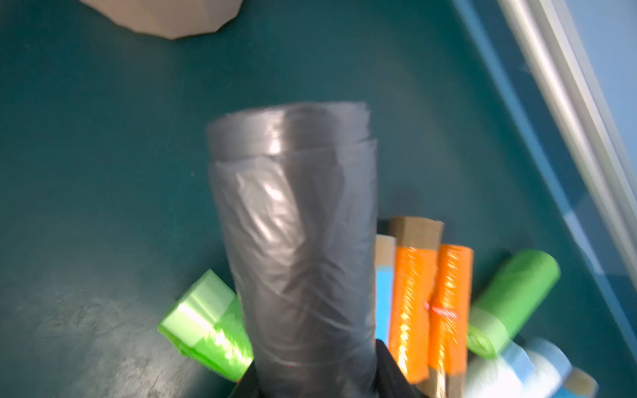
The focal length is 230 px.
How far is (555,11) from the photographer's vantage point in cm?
23.8

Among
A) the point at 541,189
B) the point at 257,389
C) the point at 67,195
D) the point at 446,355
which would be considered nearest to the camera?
the point at 257,389

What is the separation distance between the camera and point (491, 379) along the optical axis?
232mm

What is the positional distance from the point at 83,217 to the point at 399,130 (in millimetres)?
295

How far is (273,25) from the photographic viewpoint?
0.747 ft

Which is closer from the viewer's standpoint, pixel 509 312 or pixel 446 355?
pixel 446 355

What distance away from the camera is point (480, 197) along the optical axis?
1.004ft

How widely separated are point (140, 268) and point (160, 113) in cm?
11.5

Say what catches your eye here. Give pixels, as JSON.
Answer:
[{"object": "gray roll", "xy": [296, 244]}]

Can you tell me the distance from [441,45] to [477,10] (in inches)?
2.29

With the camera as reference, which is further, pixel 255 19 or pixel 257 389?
pixel 255 19

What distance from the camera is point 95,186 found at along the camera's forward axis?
0.17 metres

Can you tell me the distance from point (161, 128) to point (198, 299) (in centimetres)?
13.0

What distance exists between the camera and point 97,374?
15.8 cm

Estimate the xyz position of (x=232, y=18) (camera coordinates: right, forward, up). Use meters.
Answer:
(-0.075, 0.212, 0.147)

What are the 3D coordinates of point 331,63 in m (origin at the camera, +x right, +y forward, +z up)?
(0.014, 0.246, 0.129)

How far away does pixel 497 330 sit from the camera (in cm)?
23.5

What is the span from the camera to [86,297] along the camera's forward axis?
161mm
